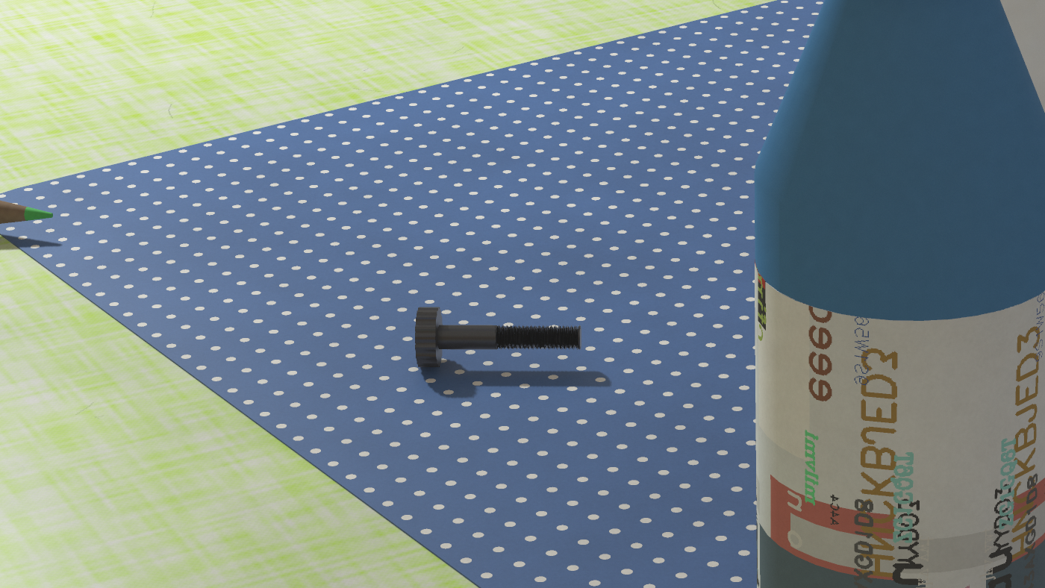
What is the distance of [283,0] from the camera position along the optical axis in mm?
977

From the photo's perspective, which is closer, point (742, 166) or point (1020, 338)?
point (1020, 338)

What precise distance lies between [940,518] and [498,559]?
14.4cm

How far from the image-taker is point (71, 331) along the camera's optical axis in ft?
2.41

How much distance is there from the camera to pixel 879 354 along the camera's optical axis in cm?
48.4

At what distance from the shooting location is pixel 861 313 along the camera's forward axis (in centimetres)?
48.2

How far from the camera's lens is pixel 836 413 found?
0.49 meters

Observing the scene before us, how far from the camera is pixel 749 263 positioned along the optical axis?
75.7 cm

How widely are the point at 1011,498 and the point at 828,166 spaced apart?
0.07 meters

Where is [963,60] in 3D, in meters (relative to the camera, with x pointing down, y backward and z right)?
(-0.038, -0.474, 0.071)

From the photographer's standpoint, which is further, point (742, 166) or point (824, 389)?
point (742, 166)

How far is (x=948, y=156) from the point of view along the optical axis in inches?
18.63

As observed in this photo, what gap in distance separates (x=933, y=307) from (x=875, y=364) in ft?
0.04

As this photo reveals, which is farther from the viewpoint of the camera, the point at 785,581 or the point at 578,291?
the point at 578,291

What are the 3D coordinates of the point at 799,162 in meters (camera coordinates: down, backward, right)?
(-0.022, -0.483, 0.045)

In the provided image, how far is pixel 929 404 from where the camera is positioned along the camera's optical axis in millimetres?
486

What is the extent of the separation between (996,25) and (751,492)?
185mm
